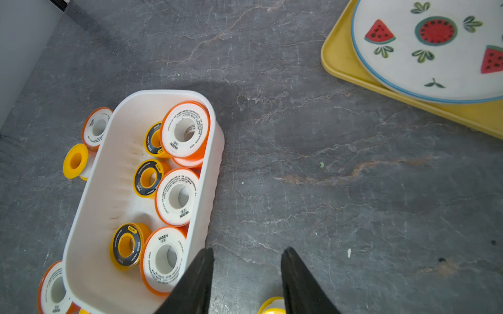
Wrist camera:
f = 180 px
the yellow tape spool near (131, 234) sideways distance from gripper (inches; use signs: + is right) = -6
in-hand camera vertical offset from the gripper's centerline to the white storage box near (107, 290) (inches; count up as positive) = -6
the white storage box near (107, 290) lateral side relative to the gripper = left
